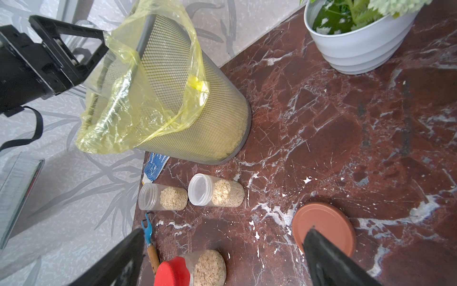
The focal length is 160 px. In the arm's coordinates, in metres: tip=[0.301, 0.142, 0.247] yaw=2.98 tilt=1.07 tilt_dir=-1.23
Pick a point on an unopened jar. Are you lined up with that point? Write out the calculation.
Unopened jar: at (197, 268)
Spot straight below the gripper: (322, 226)
Offset right in the image ≈ -0.206 m
Offset up in the image ≈ -0.071 m
Image right, in the arm's axes = (cos(yaw), sin(yaw)) = (cos(2.98), sin(2.98)) = (-0.987, 0.161)
Image up, in the arm's axes = (-sin(yaw), cos(yaw)) = (-0.161, -0.987)
Move = offset right · image right + offset up · image up = -0.206 · (-0.987, 0.161) + (-0.071) · (-0.161, -0.987) = (0.215, 0.037) m
New position = tip + move = (0.301, 0.142) + (0.215, 0.037) = (0.516, 0.179) m
Distance to move = √(0.215² + 0.037²) = 0.218 m
Lined up (within 0.02 m)? 0.218 ≥ 0.02, so no
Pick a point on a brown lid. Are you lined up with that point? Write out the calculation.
Brown lid: at (318, 215)
Spot straight below the gripper: (322, 226)
Offset right in the image ≈ 0.001 m
Offset up in the image ≈ 0.015 m
Image right, in the arm's axes = (cos(yaw), sin(yaw)) = (cos(2.98), sin(2.98)) = (-0.987, 0.161)
Image up, in the arm's axes = (-sin(yaw), cos(yaw)) = (-0.161, -0.987)
Move = offset right · image right + offset up · image up = 0.001 · (-0.987, 0.161) + 0.015 · (-0.161, -0.987) = (-0.003, -0.015) m
New position = tip + move = (0.301, 0.142) + (-0.003, -0.015) = (0.298, 0.127) m
Distance to move = √((-0.003)² + (-0.015)²) = 0.015 m
Lined up (within 0.02 m)? 0.015 < 0.02, so yes
